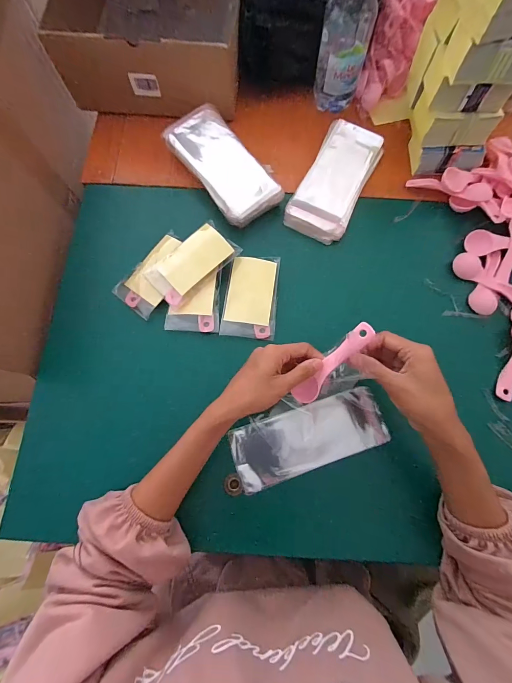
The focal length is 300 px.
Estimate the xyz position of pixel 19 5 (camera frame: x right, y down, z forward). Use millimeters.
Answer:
(-310, -440, 397)

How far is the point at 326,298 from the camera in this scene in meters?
0.442

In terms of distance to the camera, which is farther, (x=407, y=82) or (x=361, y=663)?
(x=407, y=82)

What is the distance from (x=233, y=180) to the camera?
421 mm

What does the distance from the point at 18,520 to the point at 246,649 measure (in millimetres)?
290

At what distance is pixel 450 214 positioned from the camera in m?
0.455

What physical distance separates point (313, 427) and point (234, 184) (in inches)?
13.43

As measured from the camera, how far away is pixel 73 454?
38.6cm

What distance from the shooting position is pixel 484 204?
1.388 feet

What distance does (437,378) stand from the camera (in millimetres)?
283

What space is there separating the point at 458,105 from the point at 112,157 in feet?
1.619

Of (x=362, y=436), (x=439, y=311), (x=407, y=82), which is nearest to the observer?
(x=362, y=436)

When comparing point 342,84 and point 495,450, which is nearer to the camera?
point 495,450

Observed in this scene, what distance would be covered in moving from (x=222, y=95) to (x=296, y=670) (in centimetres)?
70.3

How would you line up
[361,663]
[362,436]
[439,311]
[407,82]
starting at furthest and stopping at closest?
1. [407,82]
2. [439,311]
3. [362,436]
4. [361,663]

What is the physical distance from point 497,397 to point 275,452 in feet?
0.943

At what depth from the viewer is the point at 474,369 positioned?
0.395 m

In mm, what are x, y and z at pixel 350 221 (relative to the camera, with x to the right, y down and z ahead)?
(142, -181, 455)

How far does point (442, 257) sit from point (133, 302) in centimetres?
44.1

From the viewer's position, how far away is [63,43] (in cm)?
42.9

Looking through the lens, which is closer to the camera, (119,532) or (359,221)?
(119,532)

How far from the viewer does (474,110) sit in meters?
0.402

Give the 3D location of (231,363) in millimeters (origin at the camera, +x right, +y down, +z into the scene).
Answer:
(-33, 29, 401)
